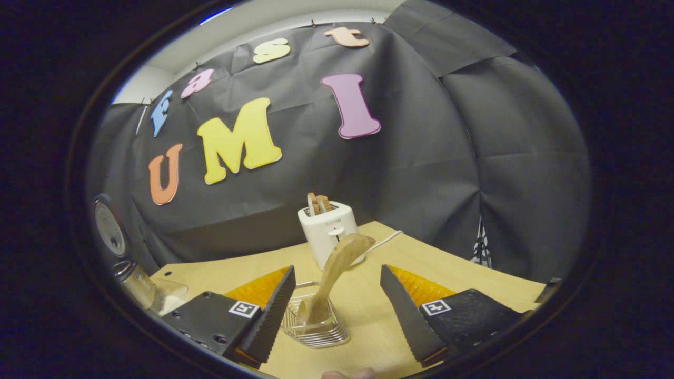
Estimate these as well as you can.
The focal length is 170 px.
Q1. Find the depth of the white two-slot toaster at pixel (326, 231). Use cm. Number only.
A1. 37.9

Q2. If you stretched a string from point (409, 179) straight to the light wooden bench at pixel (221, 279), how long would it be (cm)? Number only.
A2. 78.5

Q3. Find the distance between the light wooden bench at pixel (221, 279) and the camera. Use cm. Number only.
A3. 43.6

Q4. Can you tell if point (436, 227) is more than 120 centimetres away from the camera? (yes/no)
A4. no

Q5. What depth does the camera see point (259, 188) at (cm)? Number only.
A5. 57.2

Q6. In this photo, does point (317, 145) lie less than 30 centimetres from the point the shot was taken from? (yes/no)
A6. no

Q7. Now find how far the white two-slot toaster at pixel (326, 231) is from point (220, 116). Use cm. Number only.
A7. 69.1

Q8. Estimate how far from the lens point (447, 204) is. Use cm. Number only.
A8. 58.5

